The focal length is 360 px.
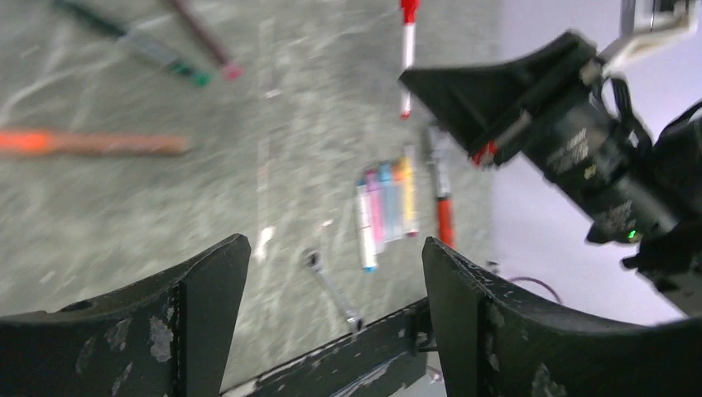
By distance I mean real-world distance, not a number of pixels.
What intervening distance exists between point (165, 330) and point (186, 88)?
0.731ft

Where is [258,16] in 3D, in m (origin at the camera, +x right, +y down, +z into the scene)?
(-0.078, -0.156, 0.302)

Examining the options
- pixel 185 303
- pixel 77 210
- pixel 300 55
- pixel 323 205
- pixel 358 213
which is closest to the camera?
pixel 185 303

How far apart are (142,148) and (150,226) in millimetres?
53

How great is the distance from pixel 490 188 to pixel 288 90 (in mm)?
570

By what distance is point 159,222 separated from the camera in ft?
0.818

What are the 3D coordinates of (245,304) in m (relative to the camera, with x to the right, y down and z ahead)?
(-0.091, 0.090, 0.309)

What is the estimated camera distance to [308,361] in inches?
14.56

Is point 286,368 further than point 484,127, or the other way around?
point 286,368

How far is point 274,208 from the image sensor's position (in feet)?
1.071

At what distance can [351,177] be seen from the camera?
0.408 metres

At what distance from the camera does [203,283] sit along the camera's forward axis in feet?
0.334

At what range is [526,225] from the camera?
78.6cm

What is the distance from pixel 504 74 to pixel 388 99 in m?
0.224

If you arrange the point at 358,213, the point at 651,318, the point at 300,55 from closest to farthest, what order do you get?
the point at 300,55 < the point at 358,213 < the point at 651,318

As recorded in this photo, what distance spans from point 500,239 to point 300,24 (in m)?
0.677

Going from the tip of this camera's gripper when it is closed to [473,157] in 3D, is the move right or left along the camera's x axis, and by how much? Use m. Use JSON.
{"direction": "right", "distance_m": 0.097}

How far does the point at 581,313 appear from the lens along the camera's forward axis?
73mm

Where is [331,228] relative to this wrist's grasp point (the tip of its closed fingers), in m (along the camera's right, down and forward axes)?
(-0.014, 0.013, 0.238)

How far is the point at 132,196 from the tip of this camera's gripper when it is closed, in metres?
0.164

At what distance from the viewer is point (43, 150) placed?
0.637 feet

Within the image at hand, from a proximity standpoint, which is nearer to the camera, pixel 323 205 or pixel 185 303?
pixel 185 303

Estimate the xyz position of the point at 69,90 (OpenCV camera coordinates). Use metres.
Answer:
(-0.164, -0.065, 0.207)

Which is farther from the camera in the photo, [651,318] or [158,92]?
[651,318]

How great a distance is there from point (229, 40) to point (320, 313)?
0.274m

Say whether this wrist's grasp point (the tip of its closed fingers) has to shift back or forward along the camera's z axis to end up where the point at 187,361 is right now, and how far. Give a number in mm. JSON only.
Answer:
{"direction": "back", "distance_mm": 57}

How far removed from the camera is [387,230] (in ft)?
1.463
